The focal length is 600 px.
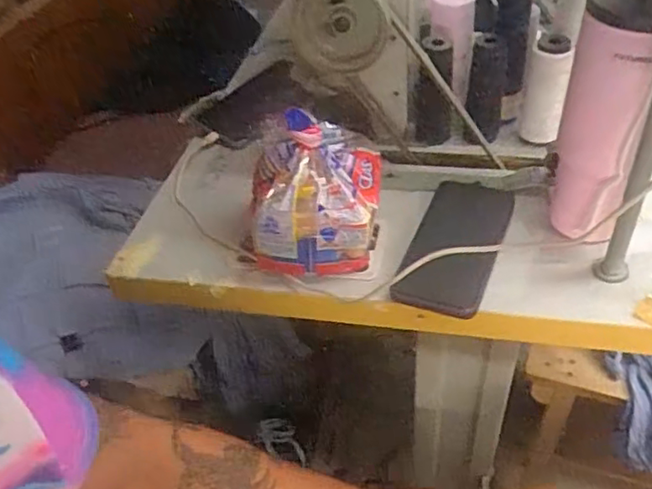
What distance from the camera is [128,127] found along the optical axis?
1.18 metres

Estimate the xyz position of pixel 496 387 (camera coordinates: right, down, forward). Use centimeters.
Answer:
(20.8, 17.4, 71.8)

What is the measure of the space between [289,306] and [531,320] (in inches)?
8.54

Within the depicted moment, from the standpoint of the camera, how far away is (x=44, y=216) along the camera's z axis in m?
0.90

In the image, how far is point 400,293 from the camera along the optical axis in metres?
0.52

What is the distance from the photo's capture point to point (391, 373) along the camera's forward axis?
1192 mm

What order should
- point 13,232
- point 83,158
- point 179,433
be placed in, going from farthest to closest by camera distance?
point 83,158 → point 13,232 → point 179,433

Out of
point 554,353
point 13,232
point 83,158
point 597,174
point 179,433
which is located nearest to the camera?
point 179,433

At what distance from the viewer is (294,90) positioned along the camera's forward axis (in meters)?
0.68

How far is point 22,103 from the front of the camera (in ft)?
4.15

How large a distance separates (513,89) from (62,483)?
0.57 metres

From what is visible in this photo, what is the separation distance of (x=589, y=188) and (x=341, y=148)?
0.730ft

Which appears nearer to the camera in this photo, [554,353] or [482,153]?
[482,153]

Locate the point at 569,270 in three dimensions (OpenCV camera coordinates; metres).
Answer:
(0.223, 0.024, 0.540)

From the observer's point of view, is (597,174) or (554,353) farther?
(554,353)

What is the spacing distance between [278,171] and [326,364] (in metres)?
0.71

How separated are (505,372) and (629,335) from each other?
229 millimetres

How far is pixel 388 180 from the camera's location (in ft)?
2.13

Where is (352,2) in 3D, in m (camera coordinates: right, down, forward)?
(0.024, -0.222, 0.560)

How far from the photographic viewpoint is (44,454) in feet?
1.03

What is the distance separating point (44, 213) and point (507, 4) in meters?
0.69

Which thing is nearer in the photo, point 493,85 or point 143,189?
point 493,85

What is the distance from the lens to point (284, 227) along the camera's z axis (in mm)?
529
